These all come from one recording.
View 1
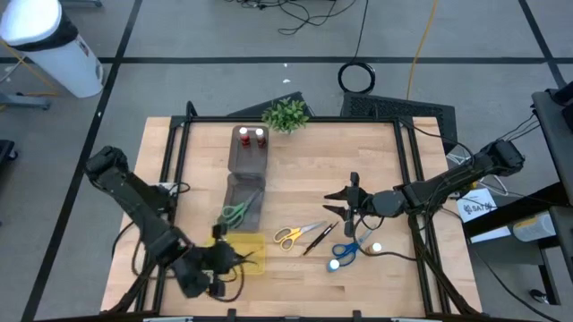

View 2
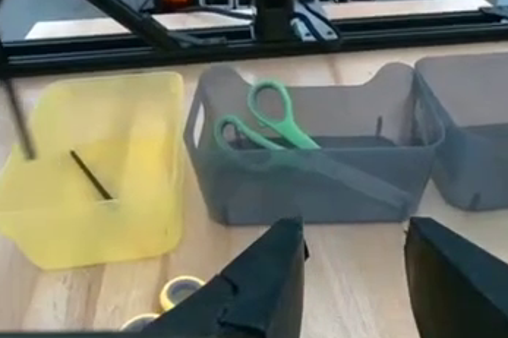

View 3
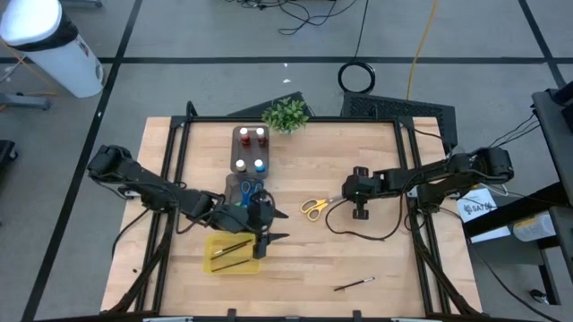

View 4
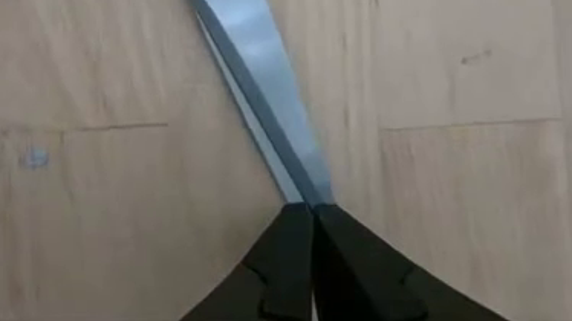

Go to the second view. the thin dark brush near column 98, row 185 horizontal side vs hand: Left
